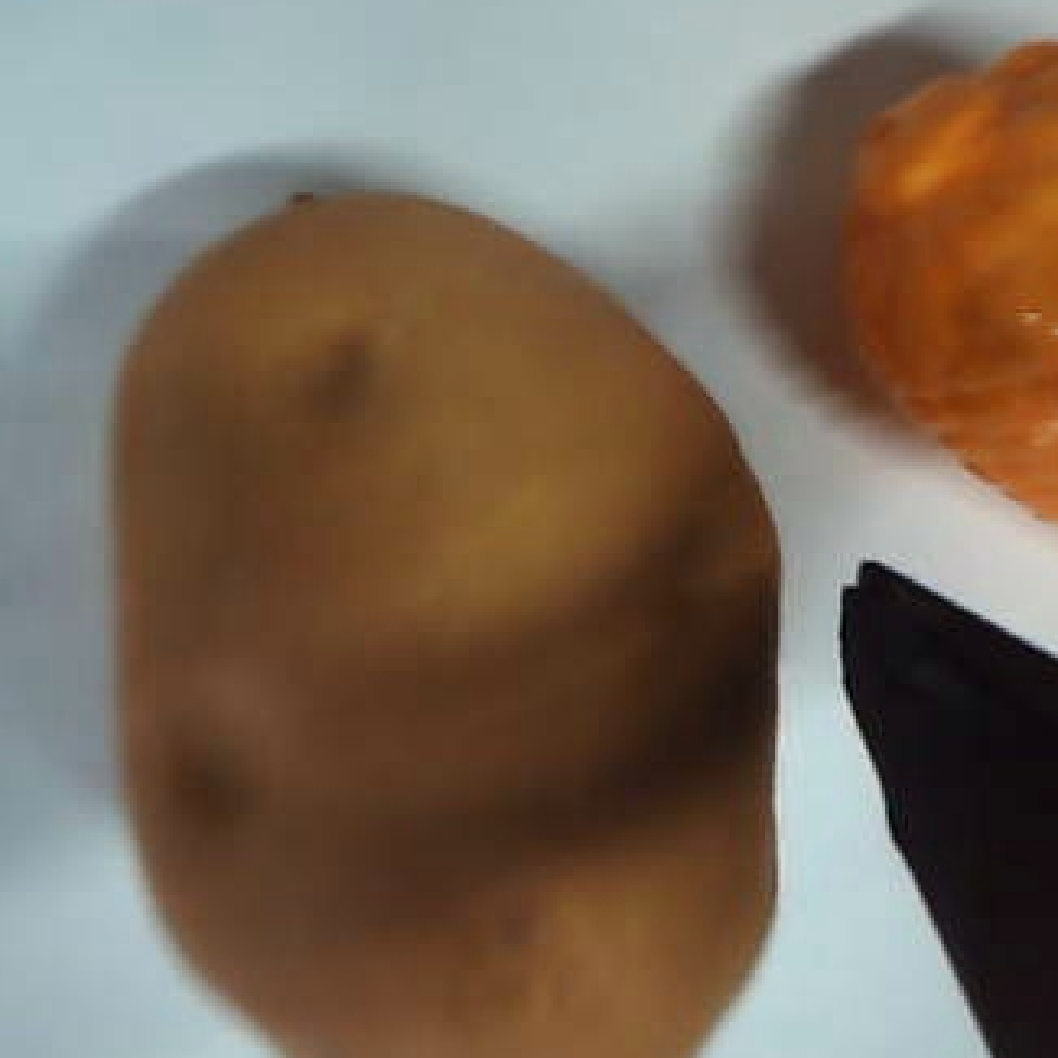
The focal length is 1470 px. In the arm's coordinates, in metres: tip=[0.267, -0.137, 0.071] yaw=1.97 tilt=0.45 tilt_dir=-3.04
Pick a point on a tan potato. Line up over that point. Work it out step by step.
Tan potato: at (447, 545)
Going straight down, the gripper lands at: (388, 620)
Error right in the picture ~ 0.004 m
Error up in the picture ~ 0.007 m
Picture right, in the arm's axes = (cos(yaw), sin(yaw)) = (cos(1.97), sin(1.97)) = (-0.389, 0.921)
Picture up, in the arm's axes = (-sin(yaw), cos(yaw)) = (-0.921, -0.389)
Move = error right * picture right + error up * picture up = 0.004 * (-0.389, 0.921) + 0.007 * (-0.921, -0.389) = (-0.008, 0.001) m
New position = tip + move = (0.267, -0.137) + (-0.008, 0.001) = (0.259, -0.136) m
Distance to move = sqrt((-0.008)**2 + 0.001**2) = 0.008 m
Lined up already (within 0.02 m)? 0.008 < 0.02, so yes
